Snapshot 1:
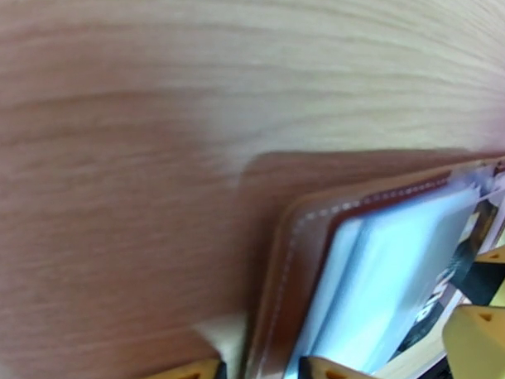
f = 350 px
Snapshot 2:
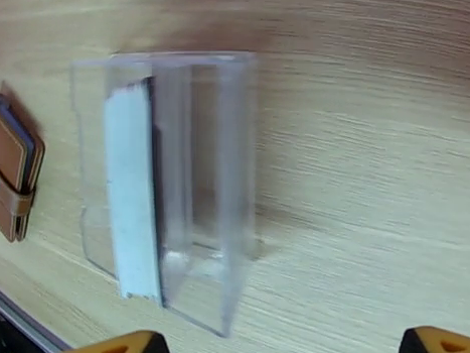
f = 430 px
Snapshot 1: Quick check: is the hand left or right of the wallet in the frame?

left

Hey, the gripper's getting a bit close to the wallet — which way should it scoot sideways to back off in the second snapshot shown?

right

